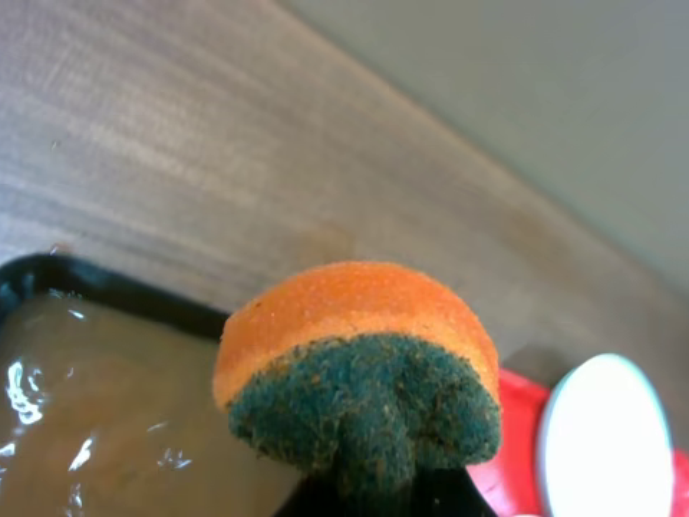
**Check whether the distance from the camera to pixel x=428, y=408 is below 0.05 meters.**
no

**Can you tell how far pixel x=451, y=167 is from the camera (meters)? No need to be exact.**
0.45 meters

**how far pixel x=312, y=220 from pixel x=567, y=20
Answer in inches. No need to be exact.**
10 inches

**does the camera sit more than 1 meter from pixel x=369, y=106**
no

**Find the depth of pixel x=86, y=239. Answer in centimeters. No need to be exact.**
27 centimeters

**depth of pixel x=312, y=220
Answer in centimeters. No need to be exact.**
35 centimeters

